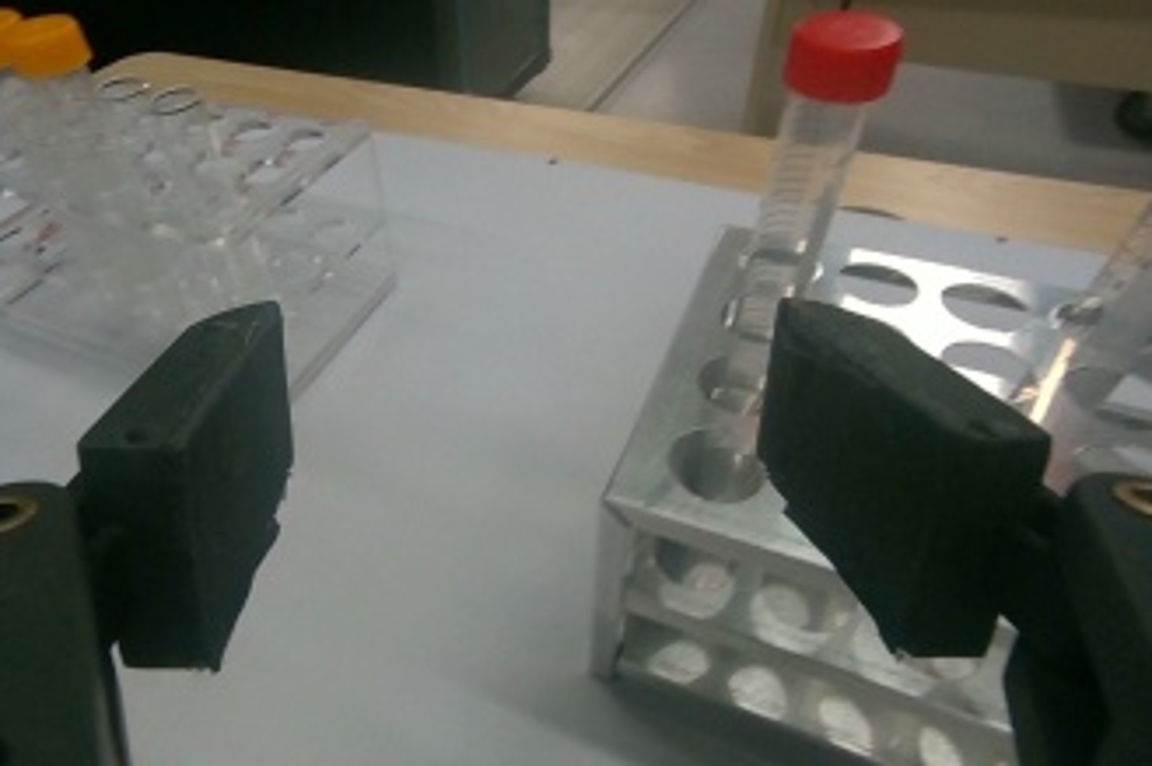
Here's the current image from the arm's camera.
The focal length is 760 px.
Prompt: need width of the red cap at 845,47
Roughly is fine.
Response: approx. 20mm

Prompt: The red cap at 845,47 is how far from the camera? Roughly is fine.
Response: approx. 145mm

